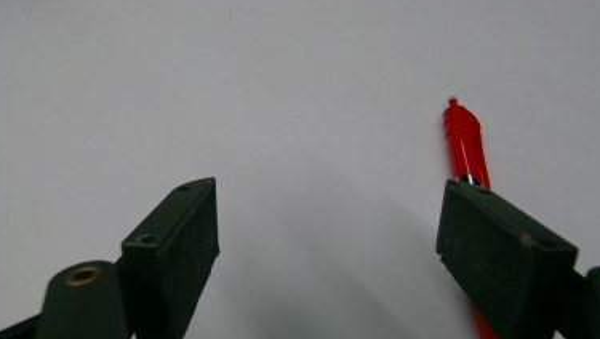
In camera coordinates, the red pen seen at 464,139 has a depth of 15.9 cm.
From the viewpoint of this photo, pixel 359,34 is 23.0 cm away.
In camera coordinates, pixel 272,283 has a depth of 12.6 cm.
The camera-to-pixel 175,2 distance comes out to 26.6 cm.
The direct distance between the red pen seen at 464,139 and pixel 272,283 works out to 10.6 cm.
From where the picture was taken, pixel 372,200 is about 14.8 cm away.
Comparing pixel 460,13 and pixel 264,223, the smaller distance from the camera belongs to pixel 264,223.
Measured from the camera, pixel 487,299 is 7.7 cm away.
